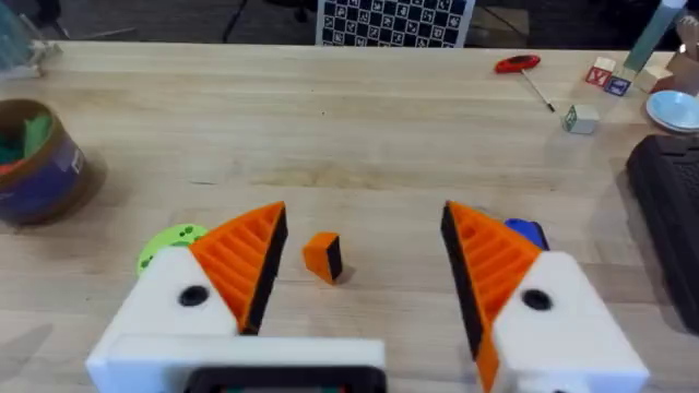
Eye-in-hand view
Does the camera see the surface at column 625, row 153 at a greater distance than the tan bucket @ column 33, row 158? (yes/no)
Yes
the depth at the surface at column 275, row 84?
65.8 cm
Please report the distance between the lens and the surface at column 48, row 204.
48.6 cm
